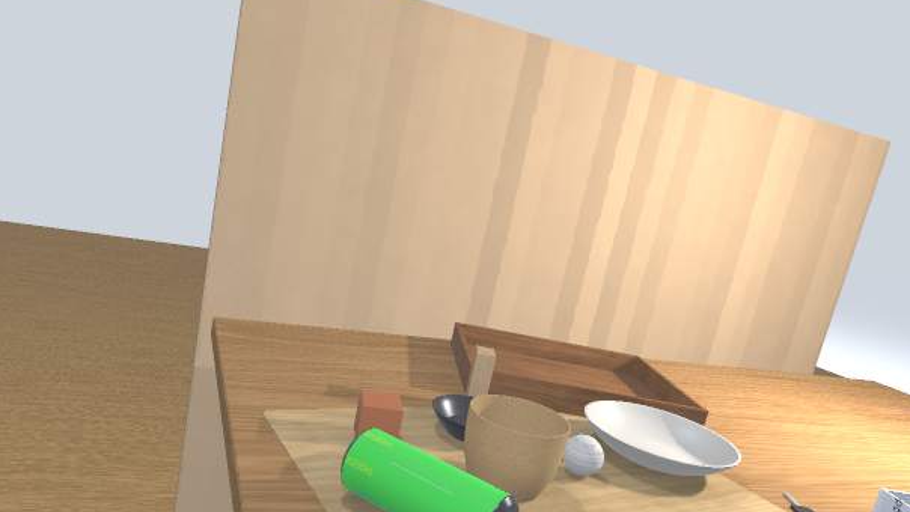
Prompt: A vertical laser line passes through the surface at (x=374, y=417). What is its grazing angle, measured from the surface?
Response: 0 deg

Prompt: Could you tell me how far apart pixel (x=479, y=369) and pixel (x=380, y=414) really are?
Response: 167 mm

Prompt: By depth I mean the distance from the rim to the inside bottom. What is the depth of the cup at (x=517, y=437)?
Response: 61 mm

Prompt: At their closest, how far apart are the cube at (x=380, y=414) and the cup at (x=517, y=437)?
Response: 61 mm

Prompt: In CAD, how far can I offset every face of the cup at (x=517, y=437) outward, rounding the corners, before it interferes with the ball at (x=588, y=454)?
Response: 37 mm

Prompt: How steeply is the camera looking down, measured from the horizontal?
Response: 7 deg

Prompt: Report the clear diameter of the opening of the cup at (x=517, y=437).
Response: 88 mm

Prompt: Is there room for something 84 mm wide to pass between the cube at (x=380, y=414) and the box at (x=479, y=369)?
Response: yes

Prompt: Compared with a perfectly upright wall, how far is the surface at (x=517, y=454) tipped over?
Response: 3 deg

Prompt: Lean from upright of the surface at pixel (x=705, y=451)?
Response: 53 deg

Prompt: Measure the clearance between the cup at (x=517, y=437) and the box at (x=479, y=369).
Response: 111 mm

